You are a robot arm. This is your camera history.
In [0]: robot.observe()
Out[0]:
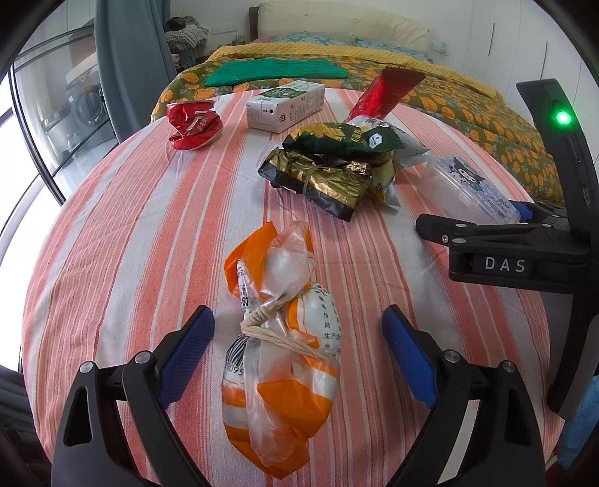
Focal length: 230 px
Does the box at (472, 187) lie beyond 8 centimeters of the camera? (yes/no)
Yes.
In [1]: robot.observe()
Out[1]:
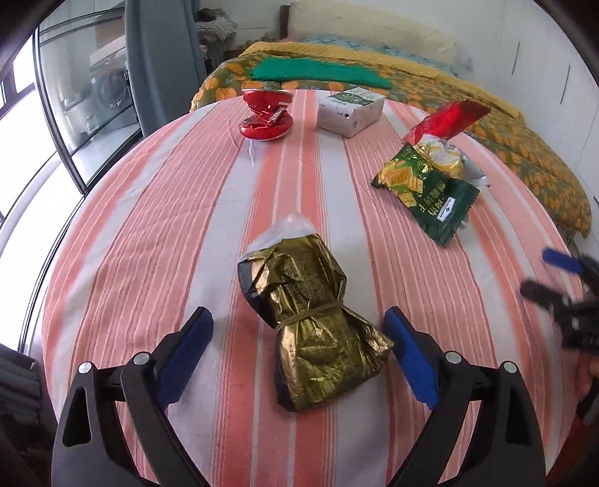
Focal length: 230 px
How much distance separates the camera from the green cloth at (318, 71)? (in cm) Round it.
Around 44 centimeters.
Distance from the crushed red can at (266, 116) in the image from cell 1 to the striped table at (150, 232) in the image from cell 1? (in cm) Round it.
Around 14 centimeters.
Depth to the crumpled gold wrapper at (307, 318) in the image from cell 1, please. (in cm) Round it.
Around 9 centimeters.
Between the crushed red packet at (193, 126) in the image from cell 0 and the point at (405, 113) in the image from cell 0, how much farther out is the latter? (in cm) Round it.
Around 14 centimeters.
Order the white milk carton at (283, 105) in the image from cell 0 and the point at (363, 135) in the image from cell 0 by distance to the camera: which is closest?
The point at (363, 135) in the image from cell 0.
